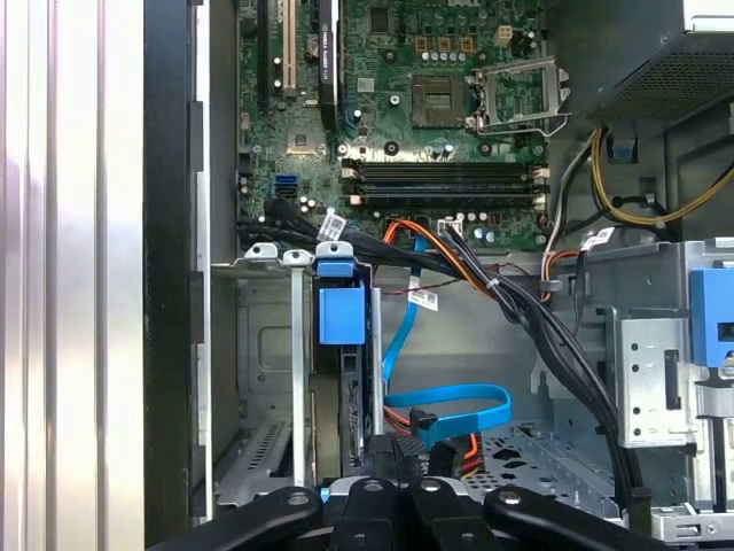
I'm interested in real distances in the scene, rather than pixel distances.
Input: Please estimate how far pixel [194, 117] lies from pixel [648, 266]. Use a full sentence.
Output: The actual distance between pixel [194, 117] and pixel [648, 266] is close to 24.3 cm.
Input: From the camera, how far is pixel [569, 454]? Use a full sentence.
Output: The distance between the lens and pixel [569, 454] is 32.3 cm.
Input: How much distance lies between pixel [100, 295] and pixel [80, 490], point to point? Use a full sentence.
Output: Taking depth into account, pixel [100, 295] and pixel [80, 490] are 15.5 cm apart.
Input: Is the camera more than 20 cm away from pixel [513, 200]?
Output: Yes
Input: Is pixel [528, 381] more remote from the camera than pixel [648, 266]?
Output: Yes
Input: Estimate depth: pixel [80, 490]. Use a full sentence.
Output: The camera depth at pixel [80, 490] is 35.6 cm.
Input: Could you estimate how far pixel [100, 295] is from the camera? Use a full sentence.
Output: The distance from the camera to pixel [100, 295] comes out to 36.3 cm.
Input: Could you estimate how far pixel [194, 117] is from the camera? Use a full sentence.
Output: The range from the camera to pixel [194, 117] is 20.0 cm.
